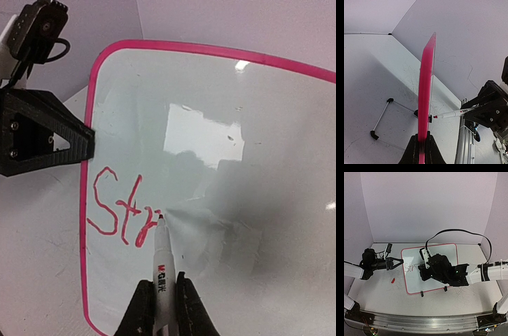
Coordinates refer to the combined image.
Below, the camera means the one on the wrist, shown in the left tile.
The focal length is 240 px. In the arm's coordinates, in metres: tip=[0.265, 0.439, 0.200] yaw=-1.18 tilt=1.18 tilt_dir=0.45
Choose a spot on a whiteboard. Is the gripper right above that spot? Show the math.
Whiteboard: at (267, 168)
Where the gripper would land: (187, 322)
Offset right in the image ≈ 0.057 m
Offset up in the image ≈ 0.061 m
Image right, in the arm's axes = (cos(yaw), sin(yaw)) = (cos(-1.18), sin(-1.18)) = (0.381, -0.925)
Image up, in the arm's axes = (-sin(yaw), cos(yaw)) = (0.925, 0.381)
Move = offset right · image right + offset up · image up = 0.057 · (0.381, -0.925) + 0.061 · (0.925, 0.381) = (0.078, -0.029) m
Target = tip + move = (0.265, 0.439) + (0.078, -0.029) = (0.343, 0.410) m
Distance to move = √(0.078² + (-0.029)²) = 0.083 m
Lined up (within 0.02 m)? 0.083 ≥ 0.02, so no
